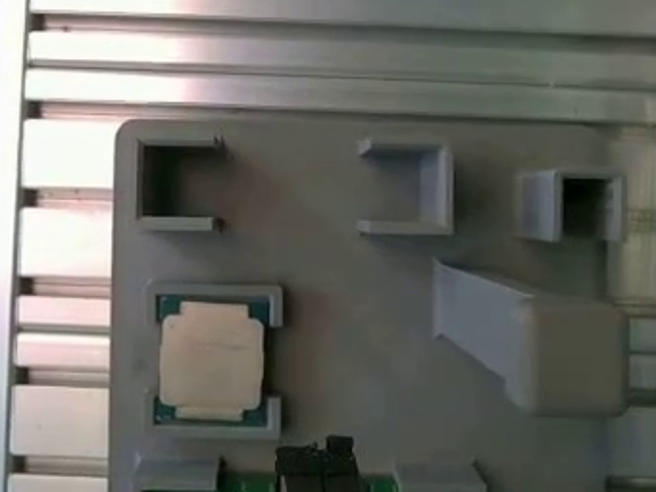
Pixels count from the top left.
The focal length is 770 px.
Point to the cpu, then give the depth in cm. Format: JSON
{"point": [212, 356], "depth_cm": 32.3}
